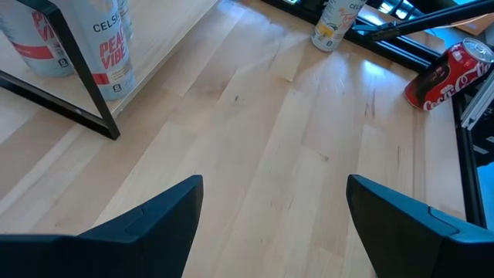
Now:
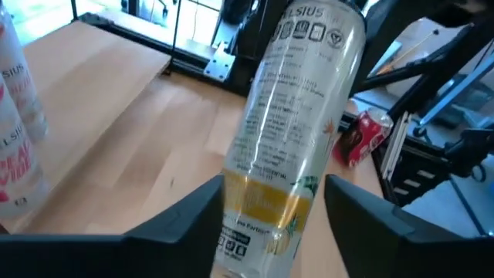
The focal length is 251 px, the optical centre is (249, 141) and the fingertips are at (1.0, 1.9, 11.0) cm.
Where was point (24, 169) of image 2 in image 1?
[120, 56]
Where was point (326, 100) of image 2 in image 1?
out of view
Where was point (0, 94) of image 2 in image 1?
out of view
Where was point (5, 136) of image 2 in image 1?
[108, 17]
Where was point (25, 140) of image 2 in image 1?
[121, 27]
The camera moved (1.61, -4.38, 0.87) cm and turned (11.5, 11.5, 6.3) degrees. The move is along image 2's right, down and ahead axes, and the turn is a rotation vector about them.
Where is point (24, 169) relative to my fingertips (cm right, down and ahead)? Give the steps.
In image 1: (120, 56)
Lens distortion: small
With the camera's turn undone = (120, 56) rotated by (-11.5, -11.5, -6.3) degrees = (49, 120)
Parallax in y = 120 - 169 = -49 px
Pixels from centre = 120 - 141 = -21 px
Depth = (focal length * move down - pixels from centre * move ahead) / parallax = (251 * (-4.38) - (-21) * 0.87) / (-49) = (-1099.38 - (-18.27)) / (-49) = -1081.11 / (-49) = 22.1 cm
Right of the camera: about -20.1 cm
Down from the camera: about 2.5 cm
Offset = (right, down, depth) - fingertips = (-20.1, 2.5, 22.1) - (1.0, 1.9, 11.0) = (-21.1, 0.6, 11.1) cm
Would closing now pinch that exact spot? no
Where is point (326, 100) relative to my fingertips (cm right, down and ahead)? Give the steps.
In image 1: out of view, so can't triangulate
Depth: about 12.7 cm
Right of the camera = (x - centre x) * depth / focal length = (326 - 249) * 12.7 / 251 = 3.9 cm
Down from the camera = (y - centre y) * depth / focal length = (100 - 141) * 12.7 / 251 = -2.1 cm
Offset = (right, down, depth) - fingertips = (3.9, -2.1, 12.7) - (1.0, 1.9, 11.0) = (2.9, -4.0, 1.7) cm
Would closing now pinch that exact spot? no
